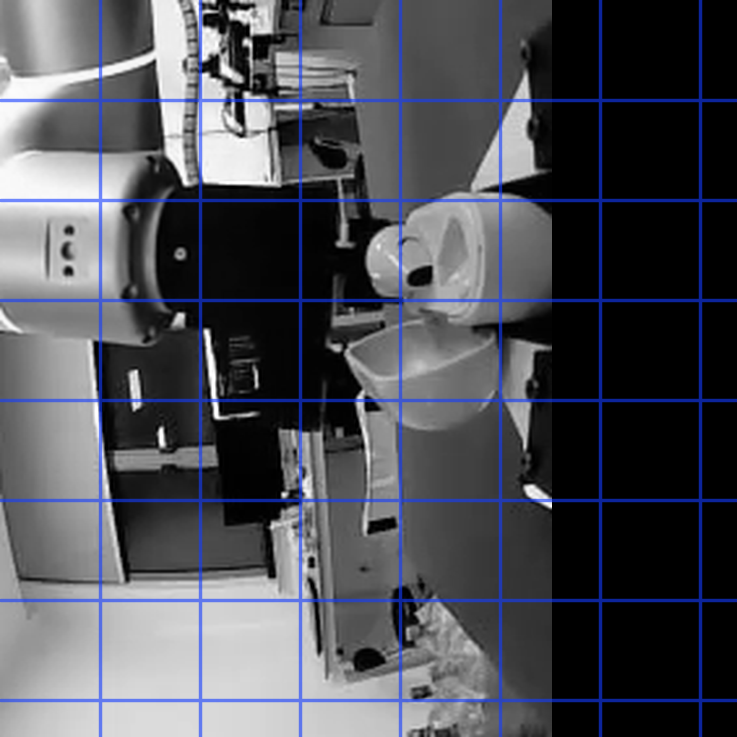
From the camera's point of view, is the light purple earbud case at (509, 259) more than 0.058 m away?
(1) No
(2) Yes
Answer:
(2)
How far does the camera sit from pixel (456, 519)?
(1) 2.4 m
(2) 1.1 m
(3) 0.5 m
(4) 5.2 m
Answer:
(3)
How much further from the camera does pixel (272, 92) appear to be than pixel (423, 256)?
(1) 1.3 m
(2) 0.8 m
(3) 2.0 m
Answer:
(3)
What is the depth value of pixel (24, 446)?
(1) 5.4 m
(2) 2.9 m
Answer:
(2)
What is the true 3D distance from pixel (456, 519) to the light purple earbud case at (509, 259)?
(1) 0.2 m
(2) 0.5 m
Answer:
(2)
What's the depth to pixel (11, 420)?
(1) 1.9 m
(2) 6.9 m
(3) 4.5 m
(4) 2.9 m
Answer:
(4)
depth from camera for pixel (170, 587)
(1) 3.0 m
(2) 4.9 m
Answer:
(1)
